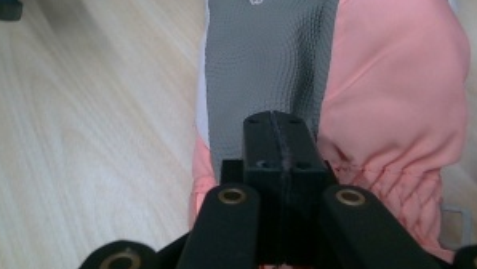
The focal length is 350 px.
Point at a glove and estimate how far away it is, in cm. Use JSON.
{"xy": [335, 47], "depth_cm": 9.5}
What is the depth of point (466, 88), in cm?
14.4
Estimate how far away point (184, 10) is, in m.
0.188
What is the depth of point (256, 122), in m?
0.097
